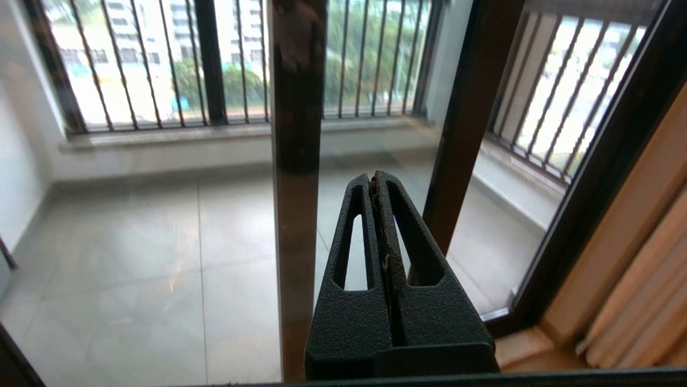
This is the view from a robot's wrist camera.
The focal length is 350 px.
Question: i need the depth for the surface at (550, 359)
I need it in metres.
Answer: Roughly 1.231 metres from the viewpoint.

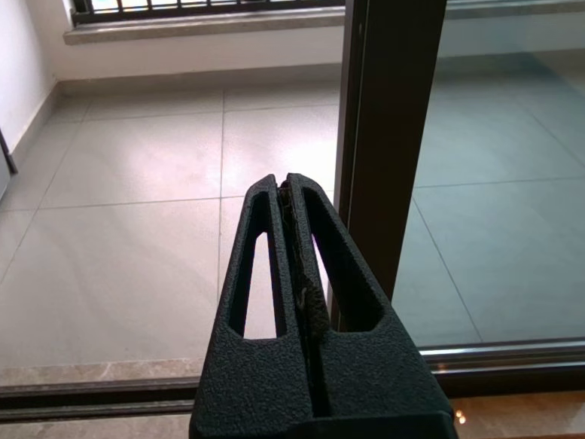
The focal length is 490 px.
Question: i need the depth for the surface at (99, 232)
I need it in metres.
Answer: Roughly 1.326 metres from the viewpoint.

